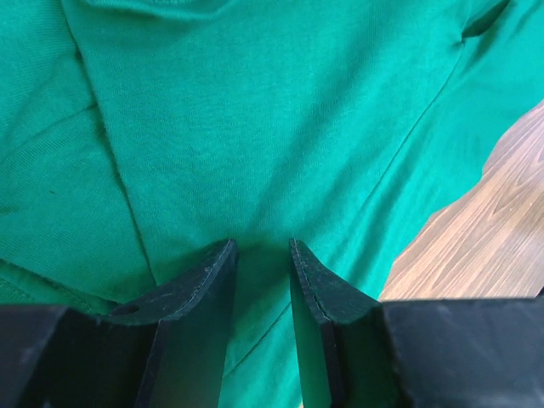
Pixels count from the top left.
Which way, and how far, should the hand shift sideways to be centered on the green cloth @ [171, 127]?
=> The lateral shift required before the jaws line up with the green cloth is 3.1 cm to the left.
How far should I advance the hand so its fingertips are level with the green cloth?
=> The along-axis distance from the fingertips to the green cloth works out to 1.7 cm.
